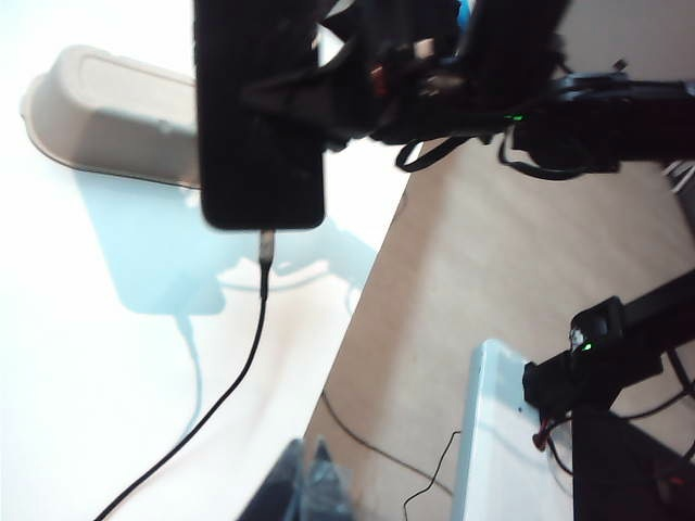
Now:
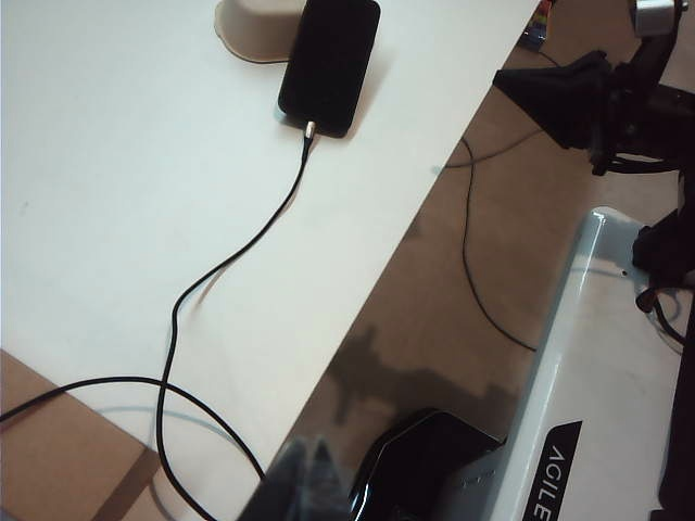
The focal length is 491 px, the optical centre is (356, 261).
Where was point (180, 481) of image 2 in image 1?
out of view
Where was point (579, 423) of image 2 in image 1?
out of view
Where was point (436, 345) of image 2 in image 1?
hidden
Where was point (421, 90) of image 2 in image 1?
[334, 205]
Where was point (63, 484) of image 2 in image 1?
out of view
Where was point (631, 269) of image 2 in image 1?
[525, 406]
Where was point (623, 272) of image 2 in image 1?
[519, 409]
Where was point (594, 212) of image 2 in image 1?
[485, 341]
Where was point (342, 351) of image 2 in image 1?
hidden
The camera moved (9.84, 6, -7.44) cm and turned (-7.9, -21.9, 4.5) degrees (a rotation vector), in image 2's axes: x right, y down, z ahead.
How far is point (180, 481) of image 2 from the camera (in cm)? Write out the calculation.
Same point in image 1: out of view, so can't triangulate
Estimated depth ≈ 35.5 cm
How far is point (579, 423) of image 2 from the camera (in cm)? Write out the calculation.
Same point in image 1: out of view, so can't triangulate
Estimated depth ≈ 43.8 cm
